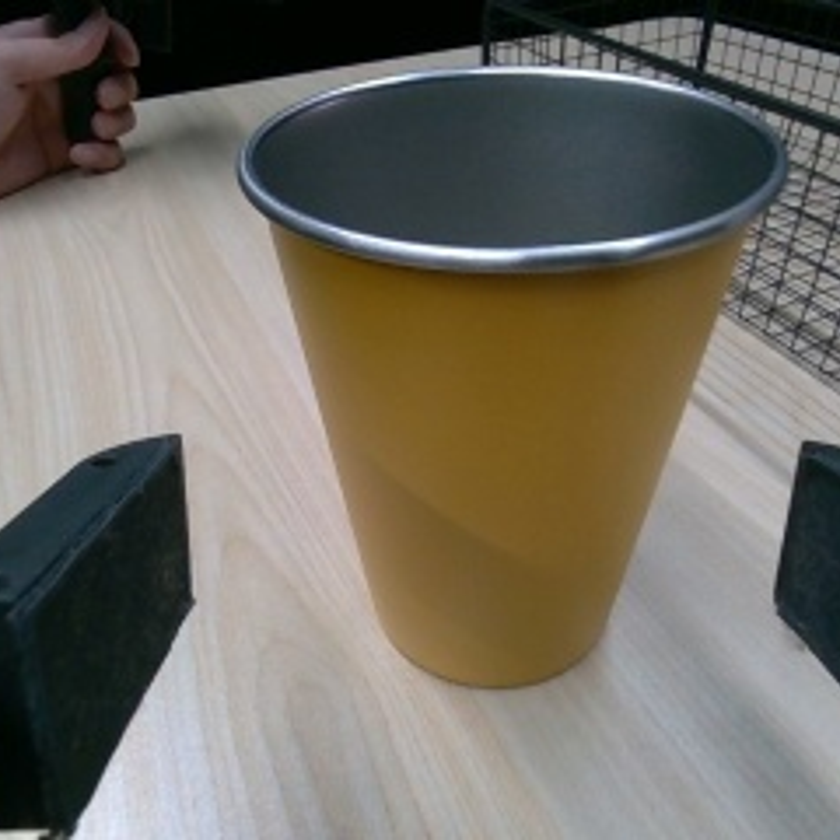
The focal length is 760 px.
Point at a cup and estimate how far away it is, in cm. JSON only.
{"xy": [509, 208], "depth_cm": 16.7}
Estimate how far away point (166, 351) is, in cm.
28.3
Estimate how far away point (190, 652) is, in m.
0.18
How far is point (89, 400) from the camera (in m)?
0.26
